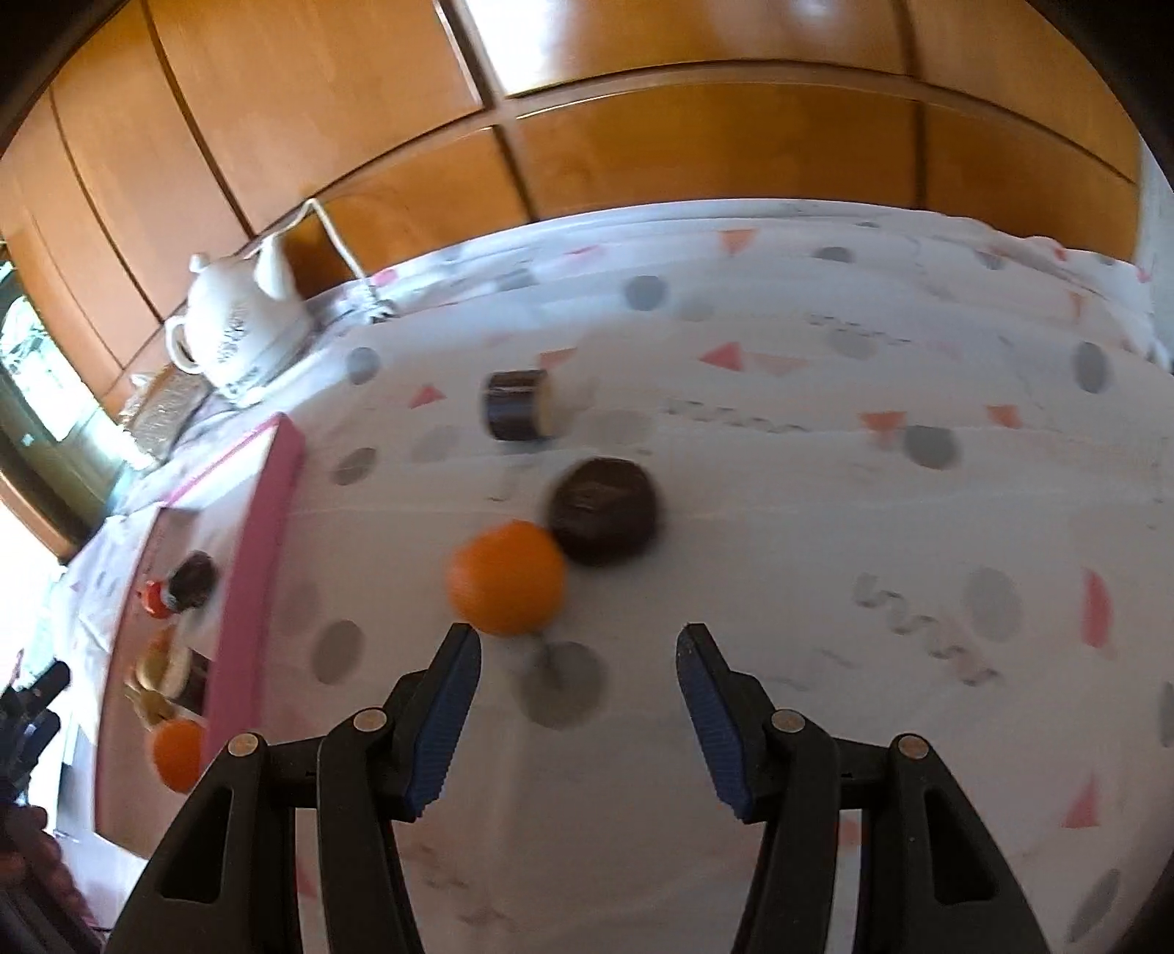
**Question:** Check this for me: is the round orange fruit at (507, 577) narrower than 0.025 m?
**Answer:** no

**Question:** The round orange fruit at (507, 577): which way does the white kettle have to move to get there, right or left?
**Answer:** right

**Question:** In the camera view, which way is the dark round fruit at (605, 508) from the white kettle: left or right?
**Answer:** right

**Question:** For the white kettle to reach the dark round fruit at (605, 508), which depth direction relative to the camera is needed: farther or closer?
**Answer:** closer

**Question:** At a 0.099 m opening, is the dark round fruit at (605, 508) too wide for the gripper fingers?
**Answer:** no

**Question:** Looking at the white kettle, would the round orange fruit at (507, 577) have to come closer to the camera or go farther from it to end up there?
**Answer:** farther

**Question:** As the frame is displayed, does the white kettle sit down or up from the dark round fruit at (605, 508)?
**Answer:** up

